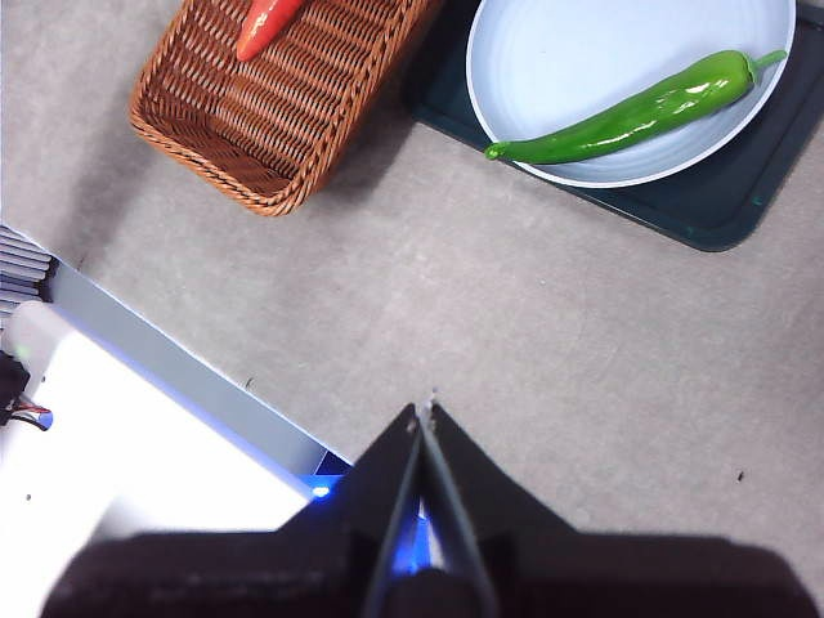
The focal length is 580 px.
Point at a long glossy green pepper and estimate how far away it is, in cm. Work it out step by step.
Pixel: (631, 116)
Edges: (632, 95), (650, 140)
Apparent size = sqrt((650 - 632)^2 + (140 - 95)^2) = 48 px
Real size: about 3.0 cm
Depth = focal length * real size / apparent size = 580 * 3.0 / 48 = 36.2 cm
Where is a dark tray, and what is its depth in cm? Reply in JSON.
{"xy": [721, 193], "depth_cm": 36.1}
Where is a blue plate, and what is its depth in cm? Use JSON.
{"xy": [554, 53], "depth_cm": 41.0}
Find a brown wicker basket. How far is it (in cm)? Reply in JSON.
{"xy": [285, 116], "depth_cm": 47.2}
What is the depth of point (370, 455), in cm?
10.2
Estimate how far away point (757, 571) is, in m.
0.054
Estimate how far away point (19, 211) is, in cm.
58.0
